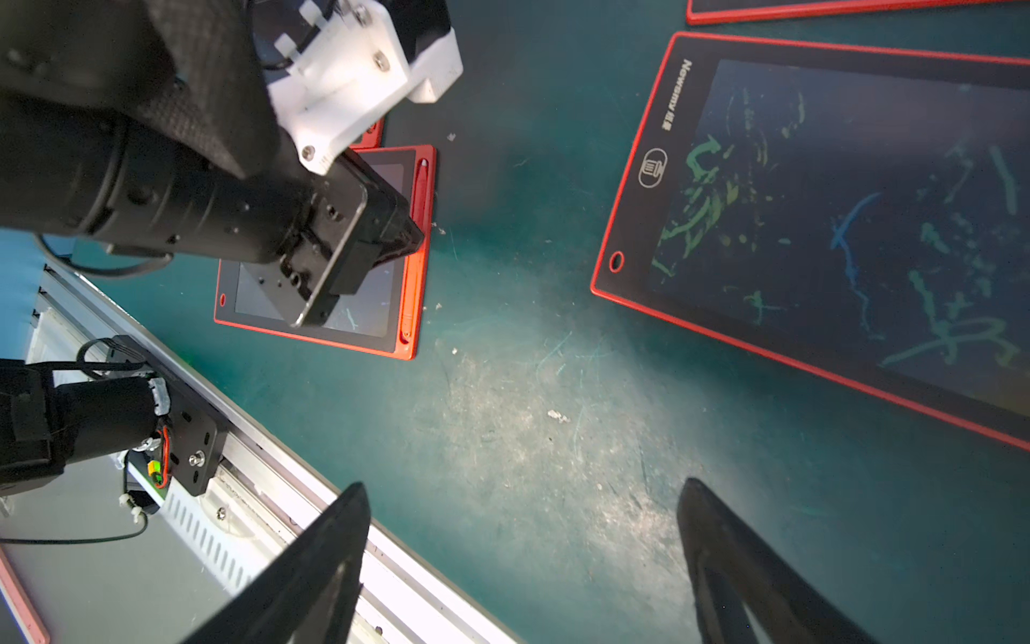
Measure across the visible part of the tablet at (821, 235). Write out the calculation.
Physical size ≈ 15.0 cm
Opposite edges: (810, 371), (837, 46)
Apparent size = √((837 - 810)² + (371 - 46)²) = 326 px
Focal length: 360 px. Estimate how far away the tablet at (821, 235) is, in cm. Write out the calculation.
Depth = focal length × physical size / apparent size = 360 × 15.0 / 326 = 16.6 cm
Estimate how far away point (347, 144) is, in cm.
14.6
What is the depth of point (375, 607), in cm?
25.7
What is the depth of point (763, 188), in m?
0.19
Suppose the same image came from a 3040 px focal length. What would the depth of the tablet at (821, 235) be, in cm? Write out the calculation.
Depth = focal length × physical size / apparent size = 3040 × 15.0 / 326 = 139.9 cm
